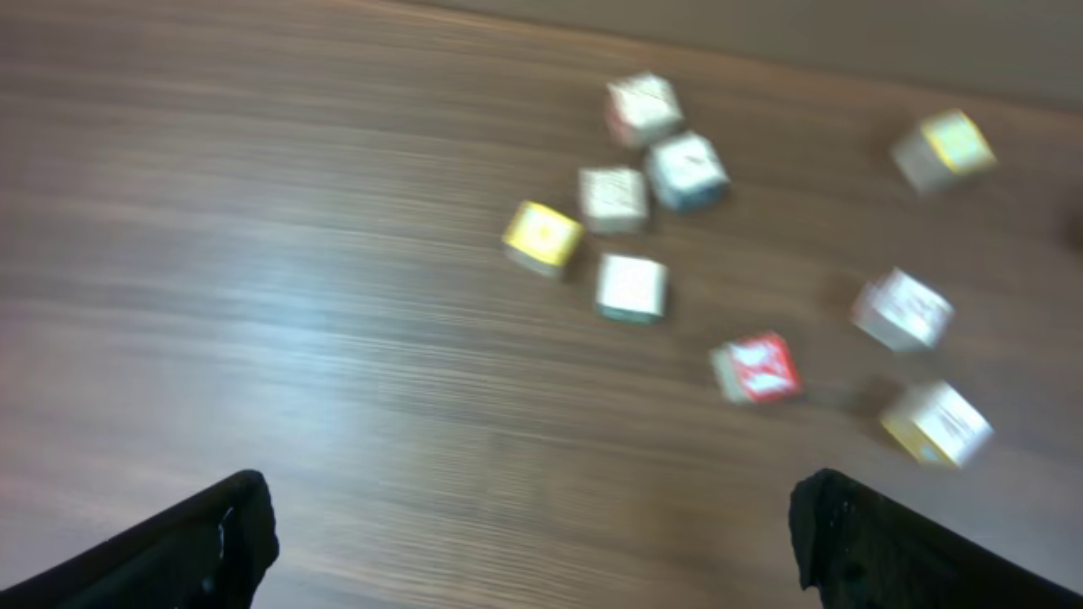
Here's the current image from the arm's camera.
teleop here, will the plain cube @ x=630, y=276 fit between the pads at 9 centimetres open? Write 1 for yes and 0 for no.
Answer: 1
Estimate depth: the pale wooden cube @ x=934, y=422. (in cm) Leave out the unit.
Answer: 29.0
